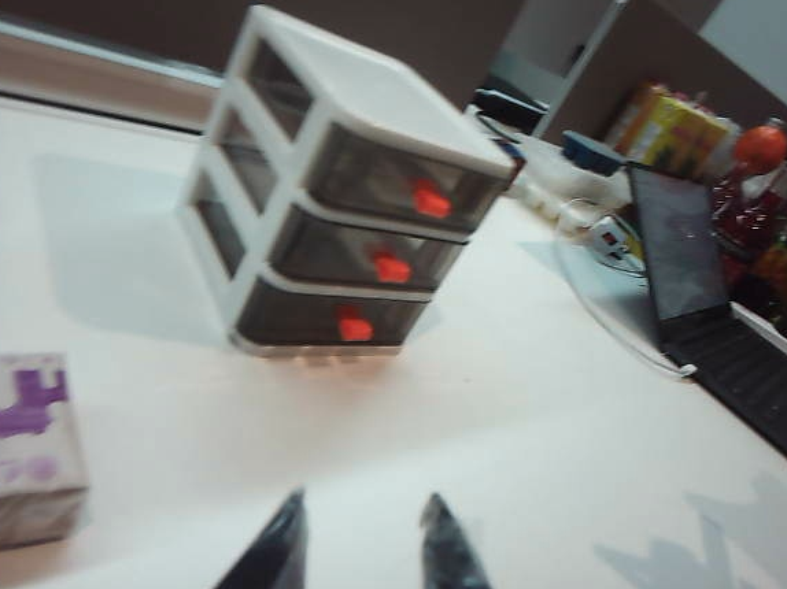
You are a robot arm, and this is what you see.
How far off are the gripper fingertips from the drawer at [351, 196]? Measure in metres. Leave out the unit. 0.258
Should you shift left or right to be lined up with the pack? left
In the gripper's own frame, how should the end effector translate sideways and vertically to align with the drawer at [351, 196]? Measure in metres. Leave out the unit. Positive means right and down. (-0.036, 0.052)
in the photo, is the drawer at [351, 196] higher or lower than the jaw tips higher
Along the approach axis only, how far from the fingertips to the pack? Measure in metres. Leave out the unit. 0.099
